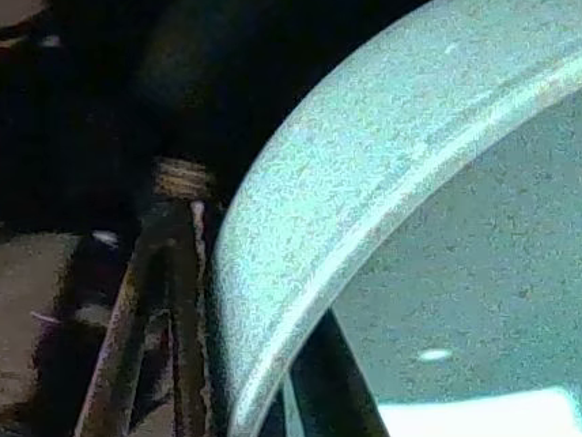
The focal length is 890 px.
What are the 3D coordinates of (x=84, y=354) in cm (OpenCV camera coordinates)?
(-3.7, 2.4, 15.2)

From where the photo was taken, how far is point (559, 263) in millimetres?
160

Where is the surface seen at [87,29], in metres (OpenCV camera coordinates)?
(-0.031, -0.029, 0.132)

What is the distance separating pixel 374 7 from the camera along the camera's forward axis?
14.0 centimetres

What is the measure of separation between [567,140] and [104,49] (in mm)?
73

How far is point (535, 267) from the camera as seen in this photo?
160 millimetres

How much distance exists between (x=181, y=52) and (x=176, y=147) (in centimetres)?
1.5

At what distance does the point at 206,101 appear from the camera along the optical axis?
5.51 inches

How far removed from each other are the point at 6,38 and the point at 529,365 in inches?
4.25

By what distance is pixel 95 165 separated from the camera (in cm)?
14.0

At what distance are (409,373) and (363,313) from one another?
1.7 cm

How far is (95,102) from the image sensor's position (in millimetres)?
137

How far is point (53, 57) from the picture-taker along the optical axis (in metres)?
0.13

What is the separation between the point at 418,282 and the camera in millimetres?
155

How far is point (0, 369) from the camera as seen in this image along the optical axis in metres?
0.15

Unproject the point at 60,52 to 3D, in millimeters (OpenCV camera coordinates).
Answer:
(-35, -25, 133)
